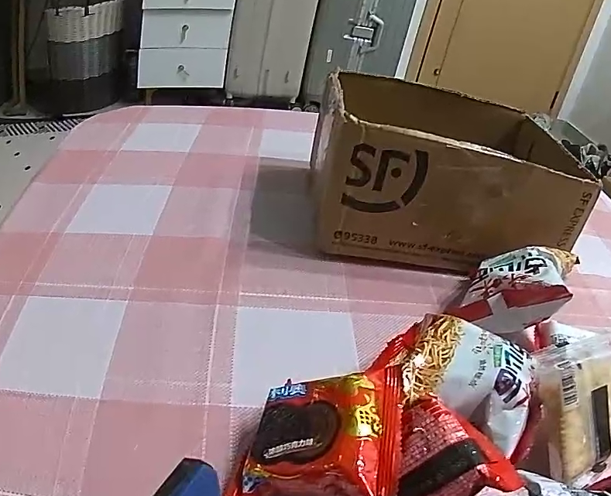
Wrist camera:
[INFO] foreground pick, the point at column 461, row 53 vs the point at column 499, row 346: the point at column 499, row 346
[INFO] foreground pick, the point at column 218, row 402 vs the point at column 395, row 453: the point at column 395, row 453
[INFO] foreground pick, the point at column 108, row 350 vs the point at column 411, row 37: the point at column 108, row 350
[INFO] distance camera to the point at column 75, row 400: 27.5 cm
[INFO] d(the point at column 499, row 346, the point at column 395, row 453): 10.6 cm
